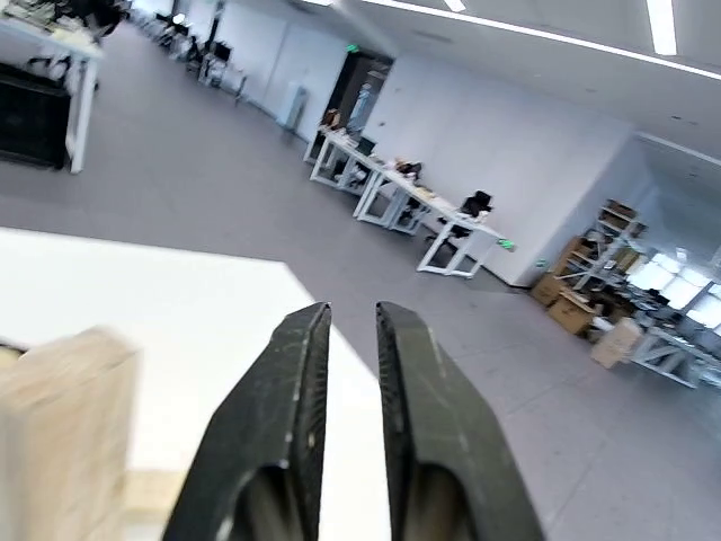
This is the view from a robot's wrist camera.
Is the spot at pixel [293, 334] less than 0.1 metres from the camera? yes
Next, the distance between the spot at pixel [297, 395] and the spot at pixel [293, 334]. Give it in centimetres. 1.8 centimetres
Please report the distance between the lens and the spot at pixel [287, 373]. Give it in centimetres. 6.6 centimetres
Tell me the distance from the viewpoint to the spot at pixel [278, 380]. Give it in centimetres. 6.5 centimetres
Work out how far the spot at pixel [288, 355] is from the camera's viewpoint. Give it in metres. 0.071 metres
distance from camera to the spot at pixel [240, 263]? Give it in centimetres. 65.0 centimetres
